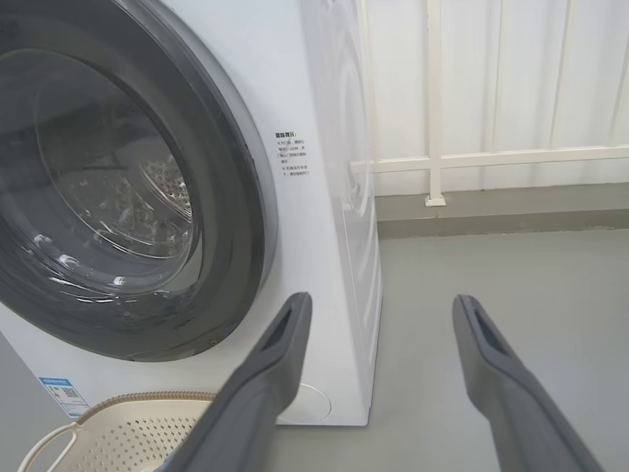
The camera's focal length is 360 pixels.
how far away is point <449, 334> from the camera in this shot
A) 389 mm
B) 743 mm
B
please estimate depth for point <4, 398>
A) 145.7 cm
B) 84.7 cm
B
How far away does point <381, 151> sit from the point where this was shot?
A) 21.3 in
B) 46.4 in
B
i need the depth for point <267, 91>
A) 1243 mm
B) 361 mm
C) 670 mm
B
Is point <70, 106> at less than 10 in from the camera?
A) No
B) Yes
A
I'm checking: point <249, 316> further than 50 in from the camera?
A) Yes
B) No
B
